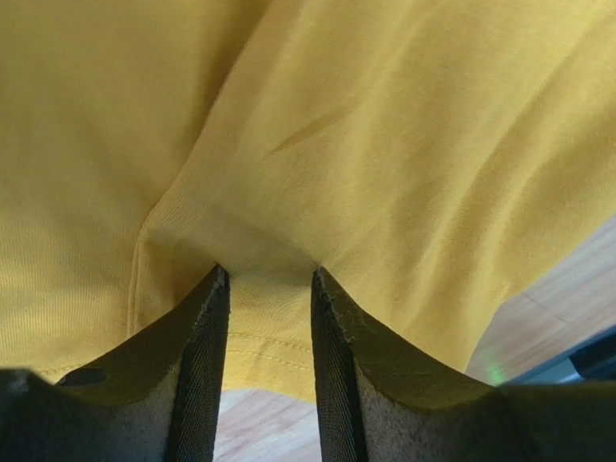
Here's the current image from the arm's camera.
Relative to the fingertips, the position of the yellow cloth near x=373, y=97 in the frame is higher.
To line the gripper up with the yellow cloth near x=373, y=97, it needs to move 0.9 in to the right.
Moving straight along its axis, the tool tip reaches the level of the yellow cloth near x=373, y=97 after 0.5 in.
